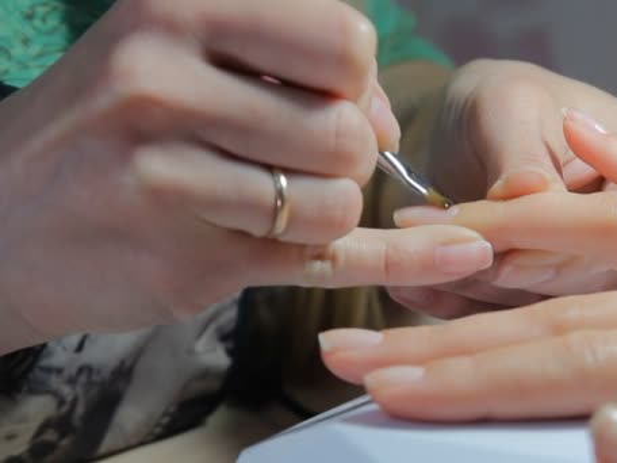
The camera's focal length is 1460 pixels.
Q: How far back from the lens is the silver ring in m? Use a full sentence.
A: The depth of the silver ring is 0.396 m.
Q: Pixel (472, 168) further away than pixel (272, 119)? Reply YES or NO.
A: YES.
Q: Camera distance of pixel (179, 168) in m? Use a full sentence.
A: Along the camera's viewing axis, pixel (179, 168) is 0.385 m out.
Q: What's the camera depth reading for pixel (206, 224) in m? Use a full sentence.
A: Measured from the camera, pixel (206, 224) is 0.398 m away.
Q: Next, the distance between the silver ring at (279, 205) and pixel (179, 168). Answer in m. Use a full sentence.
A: A straight line from the silver ring at (279, 205) to pixel (179, 168) would be 0.029 m long.
